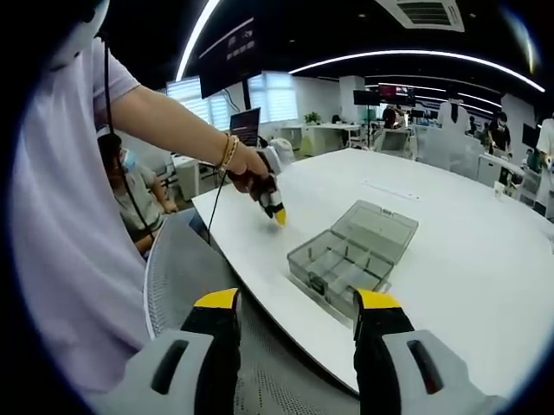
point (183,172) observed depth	2340 mm.
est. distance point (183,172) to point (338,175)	2407 mm.
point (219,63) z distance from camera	737 mm.
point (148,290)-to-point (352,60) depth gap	3579 mm.
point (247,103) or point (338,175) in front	Point (338,175).
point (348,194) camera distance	628 mm.
